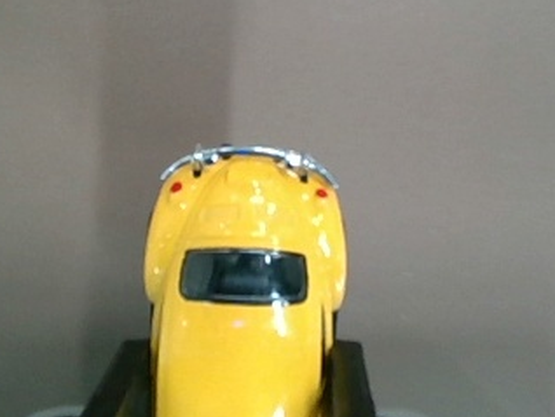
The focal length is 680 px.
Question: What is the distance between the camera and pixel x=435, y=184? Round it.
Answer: 11 inches

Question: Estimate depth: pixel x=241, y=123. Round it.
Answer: 10 inches

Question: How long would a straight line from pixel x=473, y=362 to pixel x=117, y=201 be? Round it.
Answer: 7 inches

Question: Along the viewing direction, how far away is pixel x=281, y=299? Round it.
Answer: 5 inches

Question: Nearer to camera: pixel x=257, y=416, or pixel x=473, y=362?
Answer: pixel x=257, y=416

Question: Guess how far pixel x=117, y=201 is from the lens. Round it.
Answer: 10 inches

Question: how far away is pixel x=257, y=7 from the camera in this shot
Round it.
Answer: 10 inches

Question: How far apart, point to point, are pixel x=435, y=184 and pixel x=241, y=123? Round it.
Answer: 3 inches

